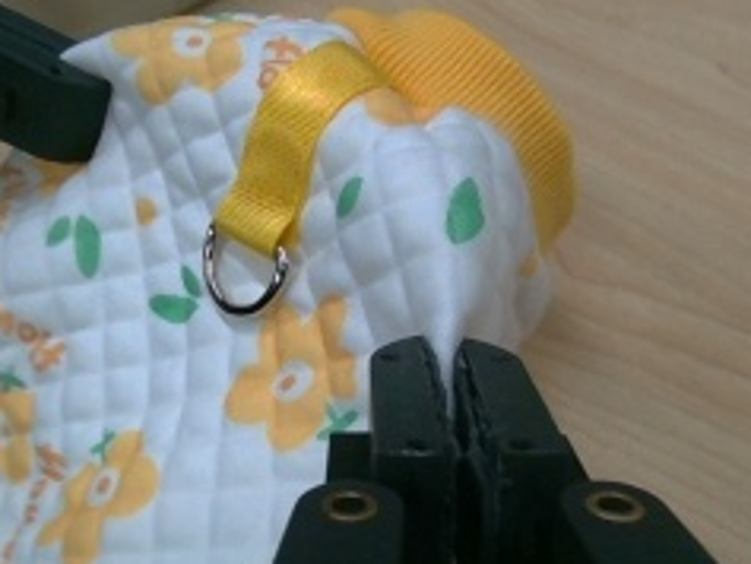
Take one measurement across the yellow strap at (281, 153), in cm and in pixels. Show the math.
True span ≈ 4.0 cm
Opposite edges: (229, 235), (350, 49)
Span in the image = √((350 - 229)² + (235 - 49)²) = 222 px
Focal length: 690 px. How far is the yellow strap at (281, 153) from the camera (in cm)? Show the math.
Distance from the camera = focal length × true span / span in the image = 690 × 4.0 / 222 = 12.4 cm
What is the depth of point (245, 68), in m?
0.125
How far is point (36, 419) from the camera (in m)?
0.154
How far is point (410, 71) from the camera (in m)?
0.131
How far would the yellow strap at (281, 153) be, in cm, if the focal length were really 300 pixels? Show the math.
Distance from the camera = focal length × true span / span in the image = 300 × 4.0 / 222 = 5.4 cm
